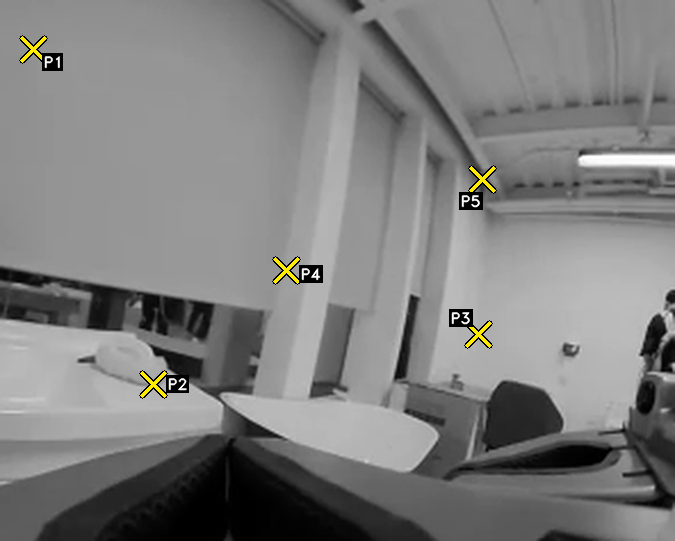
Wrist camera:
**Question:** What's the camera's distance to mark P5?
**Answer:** 4.18 meters.

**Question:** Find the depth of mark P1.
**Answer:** 0.68 meters.

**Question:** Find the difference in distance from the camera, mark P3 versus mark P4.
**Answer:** 2.69 meters.

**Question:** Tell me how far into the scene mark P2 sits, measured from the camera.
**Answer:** 0.68 meters.

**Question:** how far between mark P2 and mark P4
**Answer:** 1.06 meters.

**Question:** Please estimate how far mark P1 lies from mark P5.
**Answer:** 4.40 meters.

